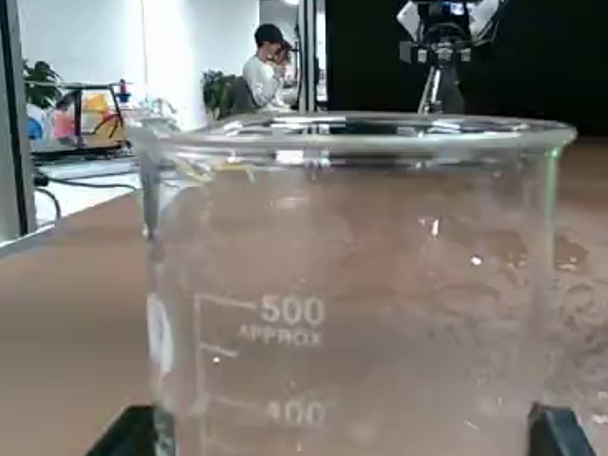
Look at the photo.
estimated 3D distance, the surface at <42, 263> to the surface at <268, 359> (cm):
43.2
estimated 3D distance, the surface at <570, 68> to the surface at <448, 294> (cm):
159.7
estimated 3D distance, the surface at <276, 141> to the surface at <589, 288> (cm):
36.0
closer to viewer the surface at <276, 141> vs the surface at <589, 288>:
surface at <276, 141>
